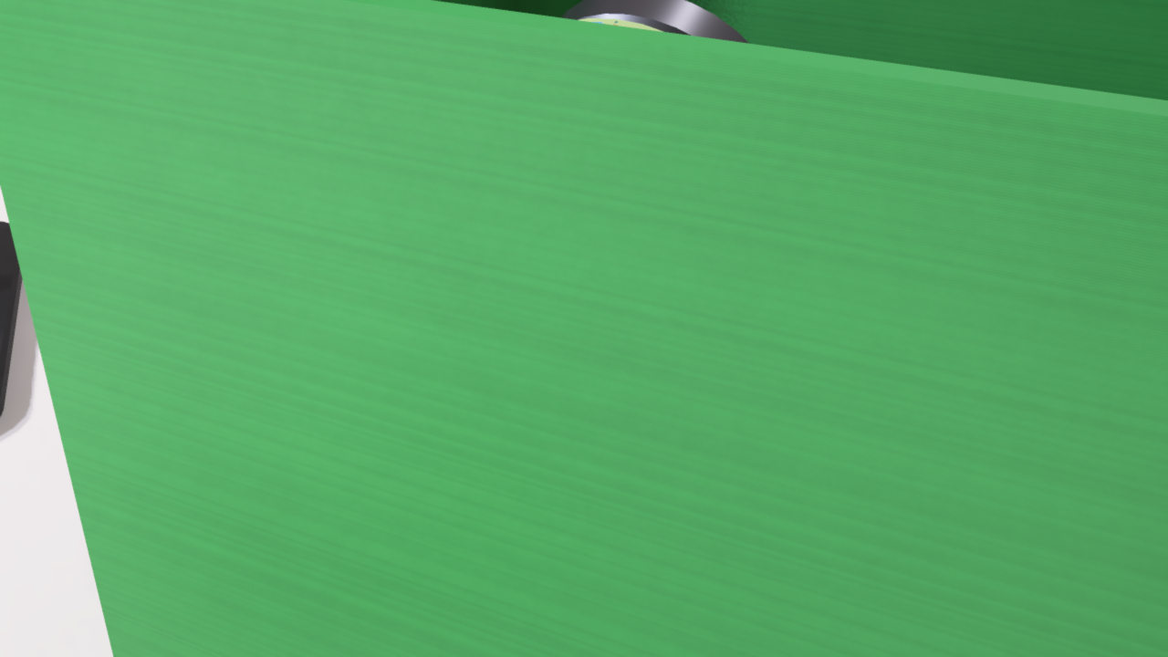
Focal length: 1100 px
Range to pixel 737,590? In meters, please.
0.174m

Range to pixel 537,331? In meters, please.
0.168m

Range to pixel 315,362? In meters, please.
0.191m

Range to pixel 904,261? In meters, please.
0.139m

Range to pixel 774,340? In meters, please.
0.152m

